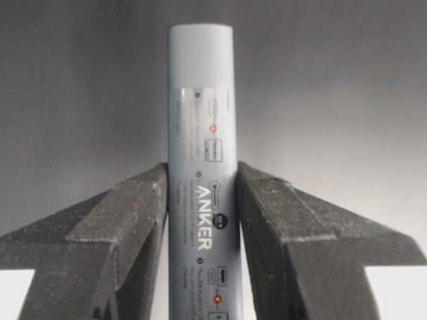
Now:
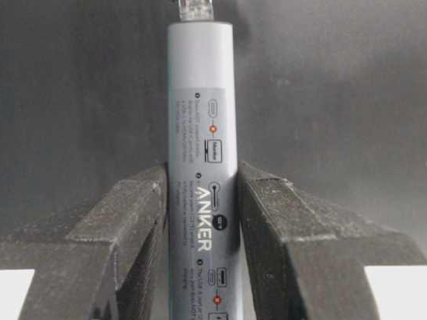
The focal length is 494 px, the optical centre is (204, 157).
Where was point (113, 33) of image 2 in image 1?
out of view
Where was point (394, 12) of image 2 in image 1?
out of view
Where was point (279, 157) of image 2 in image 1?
[273, 30]
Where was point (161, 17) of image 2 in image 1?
out of view
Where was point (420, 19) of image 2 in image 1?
out of view
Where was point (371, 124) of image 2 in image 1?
[380, 8]
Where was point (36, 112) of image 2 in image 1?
out of view
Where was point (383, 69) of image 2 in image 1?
out of view
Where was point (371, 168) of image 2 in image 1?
[368, 57]
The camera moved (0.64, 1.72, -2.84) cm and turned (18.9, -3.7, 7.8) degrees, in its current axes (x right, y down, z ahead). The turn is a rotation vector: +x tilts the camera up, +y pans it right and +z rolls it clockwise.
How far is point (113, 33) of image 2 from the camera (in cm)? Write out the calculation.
Same point in image 1: out of view, so can't triangulate
Depth by eye ≈ 34.8 cm
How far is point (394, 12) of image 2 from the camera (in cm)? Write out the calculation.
Same point in image 1: out of view, so can't triangulate
Depth by eye ≈ 34.4 cm
